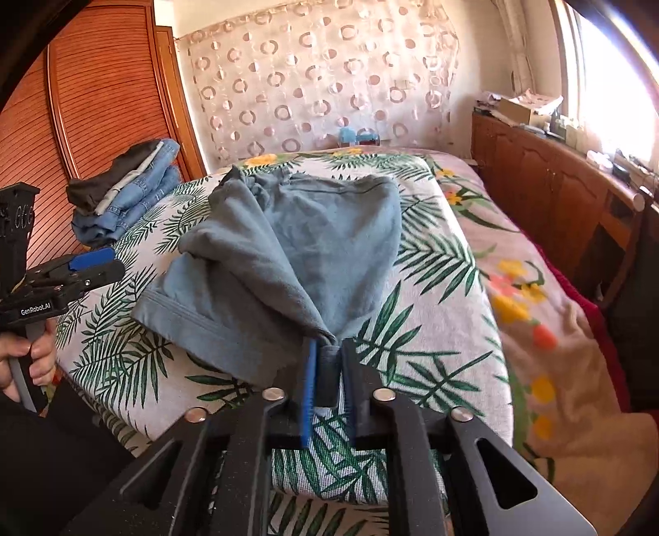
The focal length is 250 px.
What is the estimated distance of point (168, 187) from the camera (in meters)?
0.410

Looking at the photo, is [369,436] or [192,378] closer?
[369,436]

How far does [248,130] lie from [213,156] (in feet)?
1.546

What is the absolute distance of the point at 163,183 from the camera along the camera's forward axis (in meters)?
0.401

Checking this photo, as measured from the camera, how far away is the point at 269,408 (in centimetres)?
7.0

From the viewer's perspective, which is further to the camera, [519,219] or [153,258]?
[519,219]

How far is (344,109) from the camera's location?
1.734 metres

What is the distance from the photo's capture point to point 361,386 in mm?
84

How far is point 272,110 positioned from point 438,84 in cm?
136.7

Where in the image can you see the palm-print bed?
(433, 309)

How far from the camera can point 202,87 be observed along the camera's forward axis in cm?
161.2

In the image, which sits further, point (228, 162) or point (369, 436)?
point (228, 162)

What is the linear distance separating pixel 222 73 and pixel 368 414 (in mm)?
2498

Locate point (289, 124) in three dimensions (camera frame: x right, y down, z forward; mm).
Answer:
(-298, -1327, 1853)

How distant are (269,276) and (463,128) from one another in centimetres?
228.4

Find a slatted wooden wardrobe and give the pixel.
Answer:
(82,103)

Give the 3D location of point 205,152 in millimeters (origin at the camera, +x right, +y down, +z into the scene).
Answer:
(-1151, -1268, 2075)

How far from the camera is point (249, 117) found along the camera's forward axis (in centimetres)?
182.3

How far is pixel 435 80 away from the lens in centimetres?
140.4
